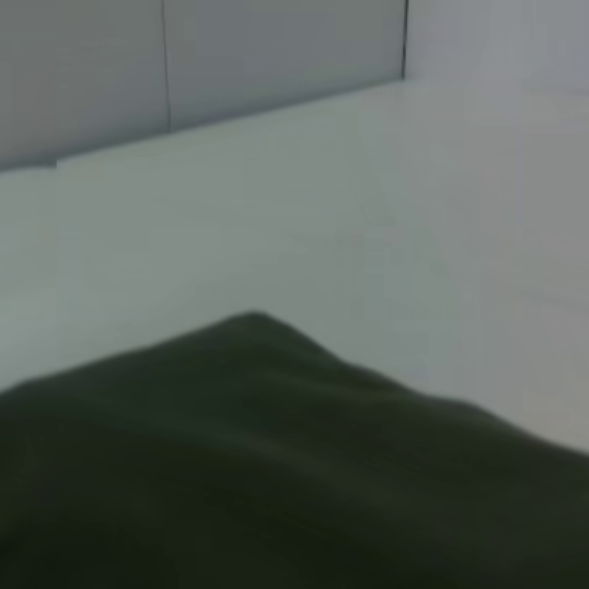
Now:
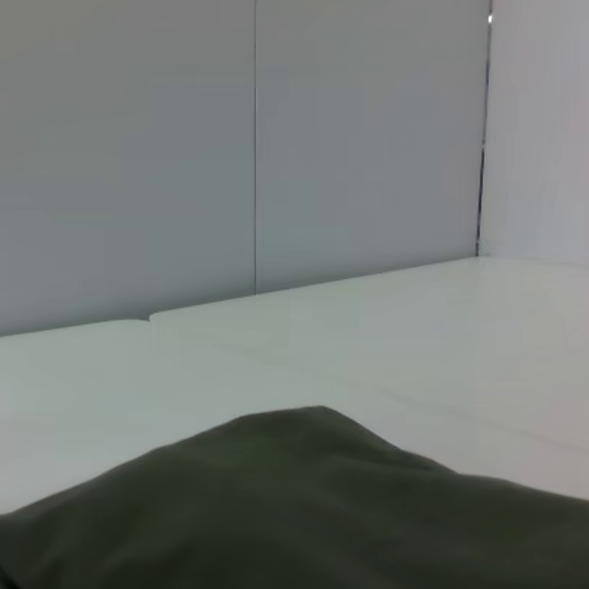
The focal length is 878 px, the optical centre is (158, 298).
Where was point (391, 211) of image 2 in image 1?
[312, 35]
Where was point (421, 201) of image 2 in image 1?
[342, 23]
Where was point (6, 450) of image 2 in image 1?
out of view
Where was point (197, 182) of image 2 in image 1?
[98, 12]
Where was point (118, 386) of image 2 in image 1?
[10, 240]
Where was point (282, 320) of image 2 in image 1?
[192, 160]
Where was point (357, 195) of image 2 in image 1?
[274, 19]
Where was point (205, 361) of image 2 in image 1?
[105, 209]
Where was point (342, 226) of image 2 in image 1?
[259, 54]
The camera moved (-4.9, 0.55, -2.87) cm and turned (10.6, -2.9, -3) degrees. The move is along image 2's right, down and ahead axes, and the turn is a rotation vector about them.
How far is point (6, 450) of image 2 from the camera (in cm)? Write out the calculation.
Same point in image 1: out of view, so can't triangulate
Depth ≈ 58.7 cm
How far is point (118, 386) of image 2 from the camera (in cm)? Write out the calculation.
Same point in image 1: (10, 240)
Lens distortion: small
Corrected for the turn = (10, 240) rotated by (-10.6, 2.9, 3) degrees = (54, 396)
Parallax in x = 54 - 118 = -64 px
Pixels from centre = 54 - 158 = -104 px
Depth = (focal length * move right - pixels from centre * move ahead) / parallax = (878 * (-4.9) - (-104) * (-2.87)) / (-64) = (-4302.2 - 298.48) / (-64) = -4600.68 / (-64) = 71.9 cm
